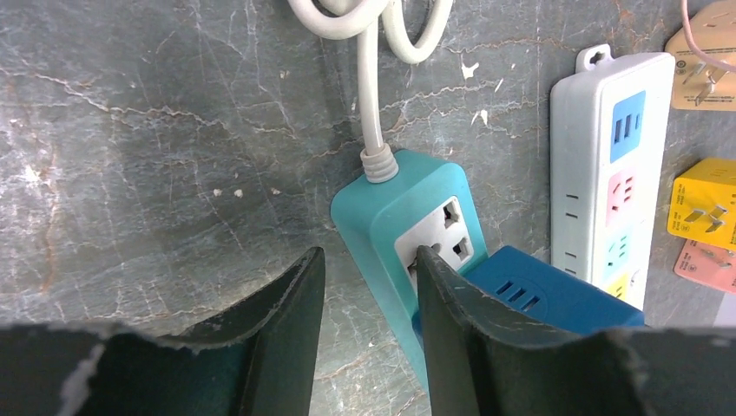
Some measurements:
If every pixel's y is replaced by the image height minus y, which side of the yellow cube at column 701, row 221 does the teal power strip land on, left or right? left
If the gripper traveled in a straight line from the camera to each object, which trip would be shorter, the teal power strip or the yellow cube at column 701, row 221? the teal power strip
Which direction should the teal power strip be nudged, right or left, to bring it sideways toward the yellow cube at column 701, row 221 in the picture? right
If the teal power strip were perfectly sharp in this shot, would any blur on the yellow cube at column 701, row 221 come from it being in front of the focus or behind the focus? behind the focus
